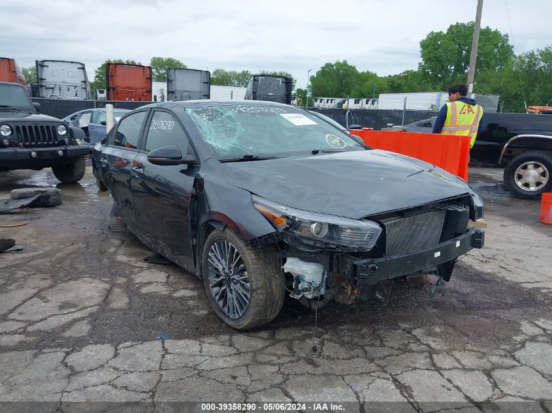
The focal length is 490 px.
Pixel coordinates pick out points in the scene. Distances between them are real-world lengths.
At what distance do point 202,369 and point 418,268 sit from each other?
1.49m

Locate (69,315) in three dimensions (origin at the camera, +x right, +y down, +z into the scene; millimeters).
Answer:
(-1583, 837, 3760)

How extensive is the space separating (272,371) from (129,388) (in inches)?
33.0

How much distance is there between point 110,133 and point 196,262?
8.92ft

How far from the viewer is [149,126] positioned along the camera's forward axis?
15.8 feet

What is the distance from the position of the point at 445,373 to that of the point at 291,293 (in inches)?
42.2

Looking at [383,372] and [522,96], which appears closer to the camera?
[383,372]

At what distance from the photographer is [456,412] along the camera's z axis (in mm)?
2574

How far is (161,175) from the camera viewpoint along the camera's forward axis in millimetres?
4242

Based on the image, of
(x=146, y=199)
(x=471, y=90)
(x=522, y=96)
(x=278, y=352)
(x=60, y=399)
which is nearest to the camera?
(x=60, y=399)

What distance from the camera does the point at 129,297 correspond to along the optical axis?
4121 millimetres

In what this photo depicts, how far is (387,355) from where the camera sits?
315 cm

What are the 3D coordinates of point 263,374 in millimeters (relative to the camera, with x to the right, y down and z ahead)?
(-74, 1009, 2936)

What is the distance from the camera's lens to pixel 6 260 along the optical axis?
199 inches

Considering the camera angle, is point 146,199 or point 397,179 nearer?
point 397,179

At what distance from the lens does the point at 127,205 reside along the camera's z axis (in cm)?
509

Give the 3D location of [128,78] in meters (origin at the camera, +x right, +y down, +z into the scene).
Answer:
(-6.90, -5.98, 22.91)

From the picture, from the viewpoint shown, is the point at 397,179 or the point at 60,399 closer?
the point at 60,399

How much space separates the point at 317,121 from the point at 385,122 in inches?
719

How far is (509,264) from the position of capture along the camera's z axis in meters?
5.01

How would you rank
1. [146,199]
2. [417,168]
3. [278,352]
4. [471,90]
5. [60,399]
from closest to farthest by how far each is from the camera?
[60,399], [278,352], [417,168], [146,199], [471,90]

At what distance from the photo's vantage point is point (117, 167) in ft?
17.0

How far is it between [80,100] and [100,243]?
16554 millimetres
